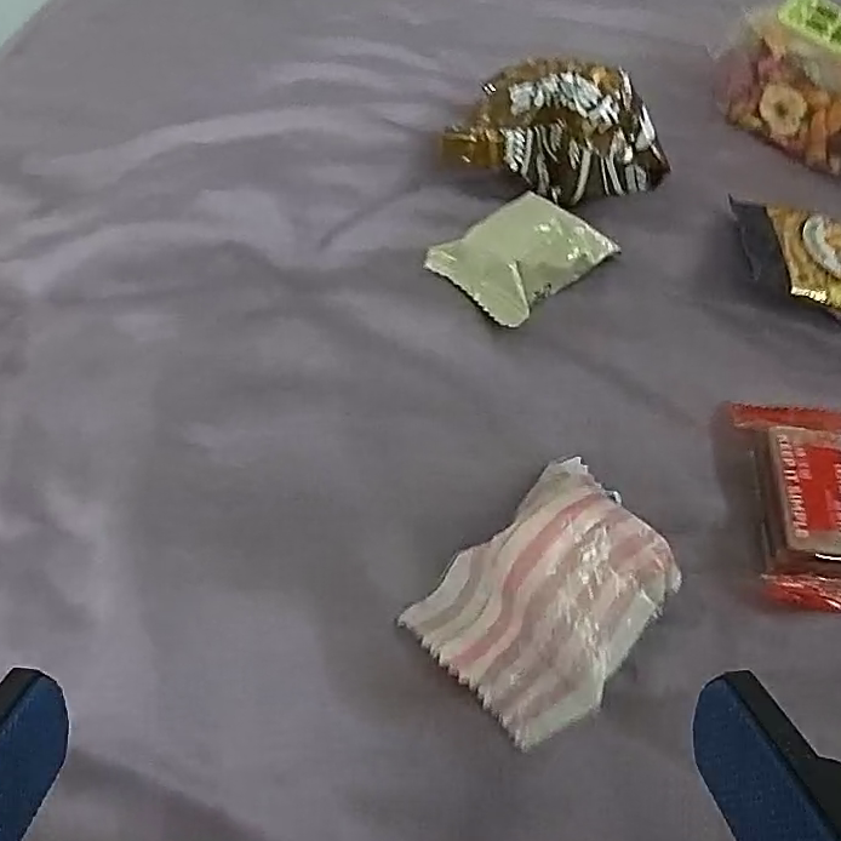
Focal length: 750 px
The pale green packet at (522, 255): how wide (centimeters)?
3.0 cm
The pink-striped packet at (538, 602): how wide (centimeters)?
5.4 cm
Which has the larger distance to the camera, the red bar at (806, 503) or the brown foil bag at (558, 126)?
the brown foil bag
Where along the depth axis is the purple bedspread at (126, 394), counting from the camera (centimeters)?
20.7 cm
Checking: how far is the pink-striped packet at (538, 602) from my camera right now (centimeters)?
15.1 cm
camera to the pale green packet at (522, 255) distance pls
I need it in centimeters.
20.5 cm
